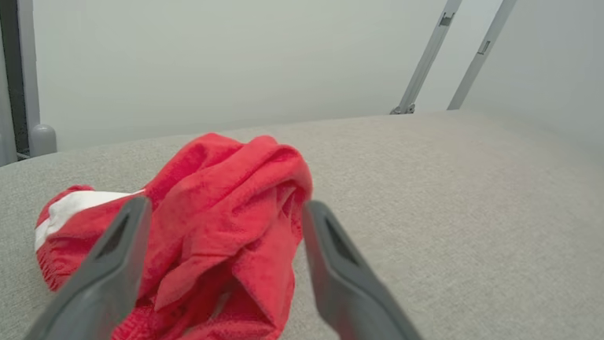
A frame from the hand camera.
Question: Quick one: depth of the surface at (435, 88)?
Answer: 1.255 m

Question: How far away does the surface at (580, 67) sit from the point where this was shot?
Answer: 0.970 m

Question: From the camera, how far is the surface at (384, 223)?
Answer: 0.369 m

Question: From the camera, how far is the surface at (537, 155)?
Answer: 0.672 m

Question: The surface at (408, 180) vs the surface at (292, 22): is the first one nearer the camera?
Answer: yes

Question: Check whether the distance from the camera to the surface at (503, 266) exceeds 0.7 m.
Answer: no

